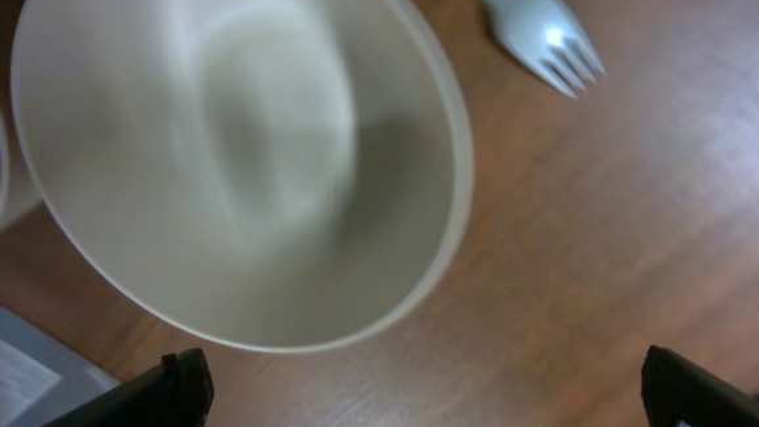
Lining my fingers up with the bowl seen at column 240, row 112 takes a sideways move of 89 mm left.
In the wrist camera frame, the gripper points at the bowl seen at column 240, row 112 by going up.
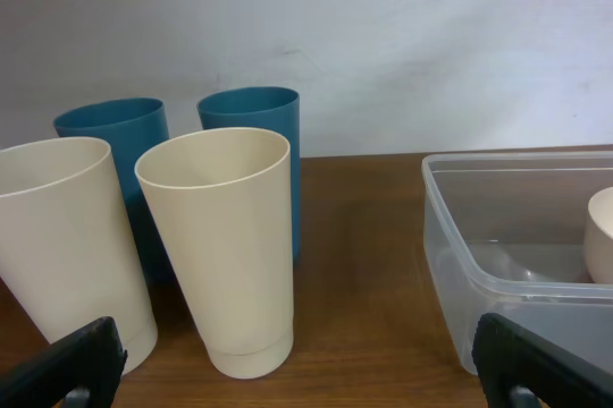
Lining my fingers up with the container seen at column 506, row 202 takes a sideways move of 205 mm right.
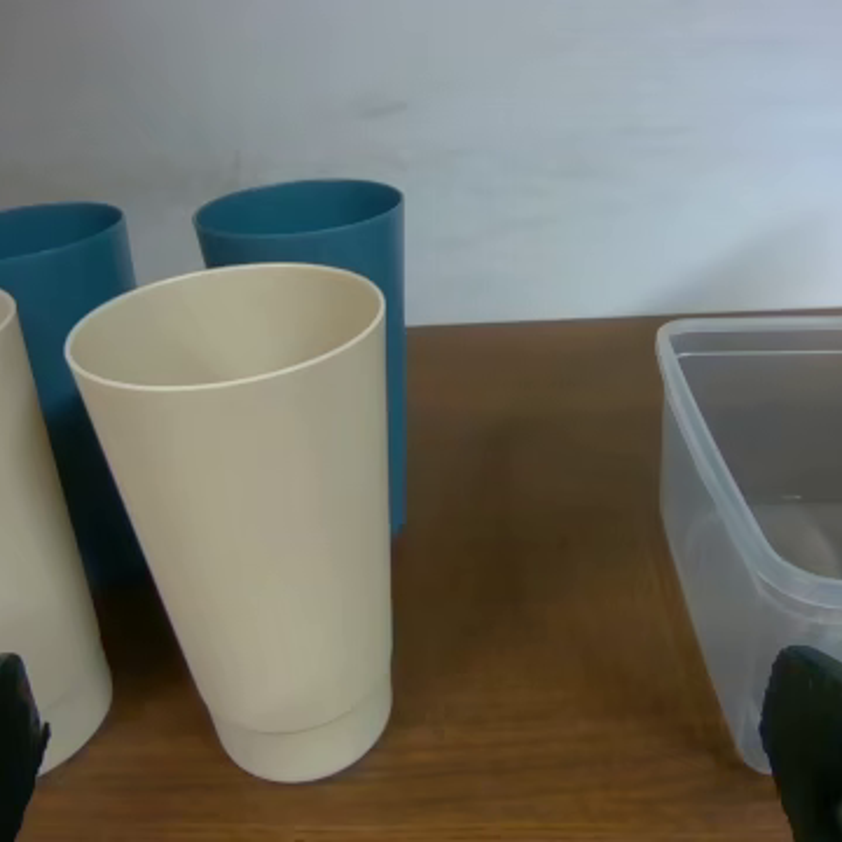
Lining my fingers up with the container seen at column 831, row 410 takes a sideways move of 204 mm right.
